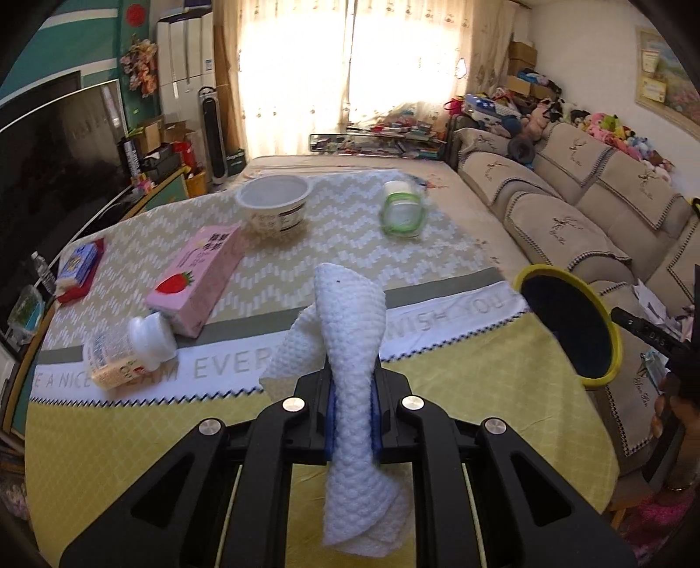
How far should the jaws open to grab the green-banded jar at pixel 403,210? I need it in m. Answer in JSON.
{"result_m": 0.053}
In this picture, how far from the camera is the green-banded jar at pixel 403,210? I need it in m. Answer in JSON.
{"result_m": 0.314}
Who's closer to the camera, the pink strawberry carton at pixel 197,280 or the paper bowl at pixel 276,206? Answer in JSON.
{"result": "pink strawberry carton"}
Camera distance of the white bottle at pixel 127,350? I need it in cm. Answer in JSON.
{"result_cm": 14.9}
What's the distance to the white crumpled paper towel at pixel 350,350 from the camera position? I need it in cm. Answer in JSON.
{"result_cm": 10.1}
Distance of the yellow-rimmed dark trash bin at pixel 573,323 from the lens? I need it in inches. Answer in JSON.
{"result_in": 14.6}
